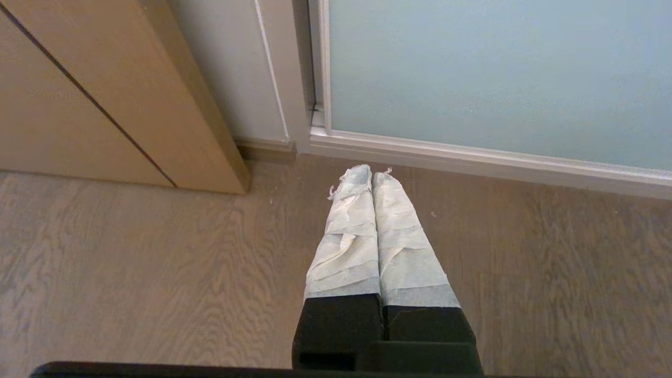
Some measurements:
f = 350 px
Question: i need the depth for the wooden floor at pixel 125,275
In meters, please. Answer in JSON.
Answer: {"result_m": 0.719}

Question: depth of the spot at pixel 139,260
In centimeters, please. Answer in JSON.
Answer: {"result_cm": 73.1}

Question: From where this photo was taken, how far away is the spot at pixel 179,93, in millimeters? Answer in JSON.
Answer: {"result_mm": 467}

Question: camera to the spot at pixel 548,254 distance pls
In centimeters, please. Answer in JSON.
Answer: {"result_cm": 74.6}

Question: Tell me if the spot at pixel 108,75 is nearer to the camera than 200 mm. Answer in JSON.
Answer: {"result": false}

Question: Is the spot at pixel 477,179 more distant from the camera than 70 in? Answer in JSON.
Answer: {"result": false}

